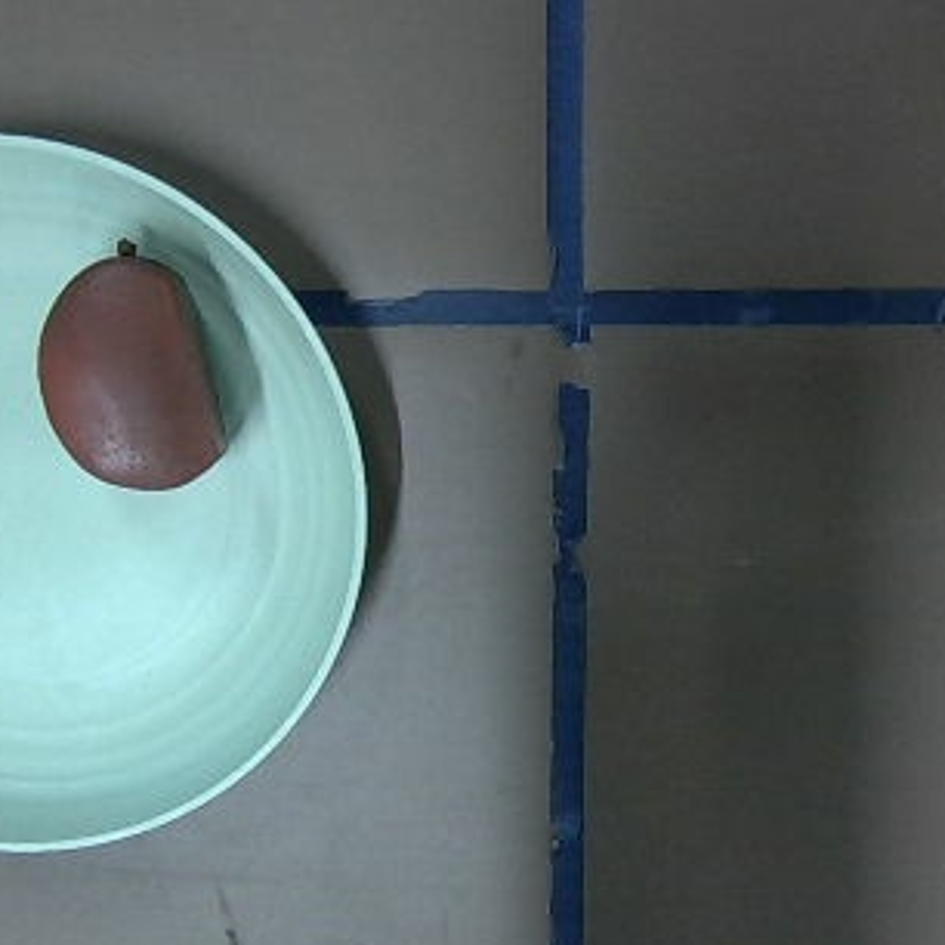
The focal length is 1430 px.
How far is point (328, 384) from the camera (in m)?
0.384
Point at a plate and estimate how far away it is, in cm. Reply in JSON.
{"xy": [7, 650], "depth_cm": 42.4}
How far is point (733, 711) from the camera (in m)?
0.429
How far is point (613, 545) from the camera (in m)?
0.420
